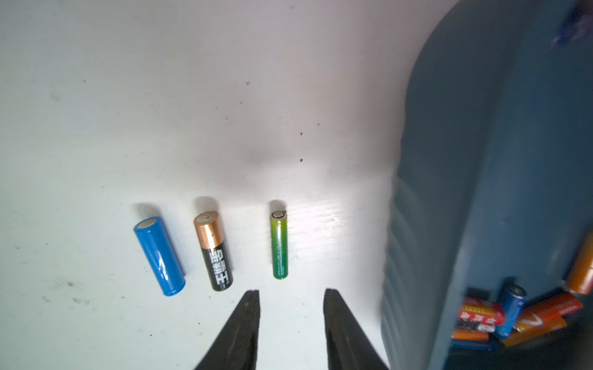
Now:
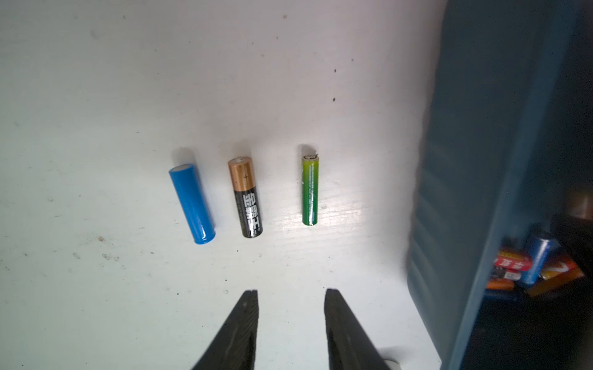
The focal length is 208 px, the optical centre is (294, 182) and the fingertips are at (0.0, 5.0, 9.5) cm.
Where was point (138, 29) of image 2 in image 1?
[99, 92]
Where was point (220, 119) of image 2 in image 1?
[185, 176]
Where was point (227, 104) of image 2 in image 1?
[192, 163]
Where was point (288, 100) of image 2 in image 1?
[255, 160]
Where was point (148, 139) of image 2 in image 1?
[113, 194]
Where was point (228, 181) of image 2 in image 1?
[197, 233]
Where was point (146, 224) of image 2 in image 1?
[116, 271]
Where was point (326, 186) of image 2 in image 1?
[297, 239]
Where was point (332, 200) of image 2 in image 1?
[303, 252]
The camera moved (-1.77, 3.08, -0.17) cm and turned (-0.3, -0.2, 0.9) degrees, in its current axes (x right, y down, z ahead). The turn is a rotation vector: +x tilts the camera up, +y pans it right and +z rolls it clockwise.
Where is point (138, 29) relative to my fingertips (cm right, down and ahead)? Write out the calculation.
In image 1: (99, 92)
Lens distortion: small
Corrected for the turn = (99, 92) rotated by (0.3, 0.2, -0.9) degrees = (99, 94)
Disparity in y = 94 - 29 = 65 px
Pixels from centre = 94 - 182 = -88 px
Depth = (focal length · move down - pixels from centre · move ahead) / disparity = (208 · 3.08 - (-88) · (-0.17)) / 65 = (640.64 - 14.96) / 65 = 625.68 / 65 = 9.6 cm
Right of the camera ≈ -7.2 cm
Down from the camera ≈ -6.7 cm
From the fingertips = (right, down, depth) - fingertips = (-7.2, -6.7, 9.6) - (0.0, 5.0, 9.5) = (-7.2, -11.7, 0.1) cm
If I closed now, would that point be between the fingertips? no
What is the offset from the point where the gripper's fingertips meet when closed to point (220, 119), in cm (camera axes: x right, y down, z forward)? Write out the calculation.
In image 1: (185, 176)
Lens distortion: small
Corrected for the turn = (185, 176) rotated by (0.3, 0.2, -0.9) degrees = (186, 177)
Disparity in y = 177 - 119 = 58 px
Pixels from centre = 177 - 182 = -5 px
Depth = (focal length · move down - pixels from centre · move ahead) / disparity = (208 · 3.08 - (-5) · (-0.17)) / 58 = (640.64 - 0.85) / 58 = 639.79 / 58 = 11.0 cm
Right of the camera = (x - centre x) · depth / focal length = (220 - 294) · 11.0 / 208 = -3.9 cm
Down from the camera = (y - centre y) · depth / focal length = (119 - 182) · 11.0 / 208 = -3.3 cm
From the fingertips = (right, down, depth) - fingertips = (-3.9, -3.3, 11.0) - (0.0, 5.0, 9.5) = (-3.9, -8.3, 1.5) cm
If I closed now, would that point be between the fingertips? no
